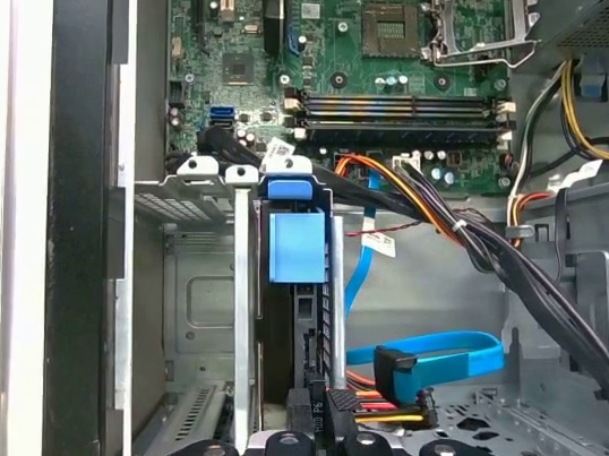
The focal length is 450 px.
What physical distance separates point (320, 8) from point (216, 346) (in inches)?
9.97

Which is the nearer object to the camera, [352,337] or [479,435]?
[479,435]

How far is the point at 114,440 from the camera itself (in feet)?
0.481

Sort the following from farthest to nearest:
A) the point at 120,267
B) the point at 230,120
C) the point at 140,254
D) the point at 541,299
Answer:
1. the point at 230,120
2. the point at 140,254
3. the point at 541,299
4. the point at 120,267

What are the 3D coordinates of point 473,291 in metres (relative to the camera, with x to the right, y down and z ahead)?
(0.125, 0.047, 0.335)

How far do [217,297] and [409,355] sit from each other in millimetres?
176

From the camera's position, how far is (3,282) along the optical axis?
1.007ft

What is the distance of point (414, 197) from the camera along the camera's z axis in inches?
10.35

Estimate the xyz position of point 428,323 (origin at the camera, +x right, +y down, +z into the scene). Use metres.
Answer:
(0.091, 0.070, 0.330)

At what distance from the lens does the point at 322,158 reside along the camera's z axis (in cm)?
31.1

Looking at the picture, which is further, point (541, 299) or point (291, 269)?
point (541, 299)

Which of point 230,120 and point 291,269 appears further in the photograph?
point 230,120

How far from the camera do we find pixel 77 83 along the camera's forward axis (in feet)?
0.492

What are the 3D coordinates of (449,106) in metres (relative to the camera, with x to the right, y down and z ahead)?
(0.102, -0.085, 0.320)

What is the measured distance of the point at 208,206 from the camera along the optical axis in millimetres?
237

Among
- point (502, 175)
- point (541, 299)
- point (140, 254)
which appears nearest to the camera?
point (541, 299)

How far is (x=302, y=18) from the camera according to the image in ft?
1.064

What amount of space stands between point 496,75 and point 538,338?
0.614ft

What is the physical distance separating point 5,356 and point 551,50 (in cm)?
43.3

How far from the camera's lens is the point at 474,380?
0.328m

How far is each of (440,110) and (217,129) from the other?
6.27 inches

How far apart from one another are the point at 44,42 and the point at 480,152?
0.329 meters

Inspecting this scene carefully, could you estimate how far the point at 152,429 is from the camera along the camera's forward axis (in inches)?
9.26
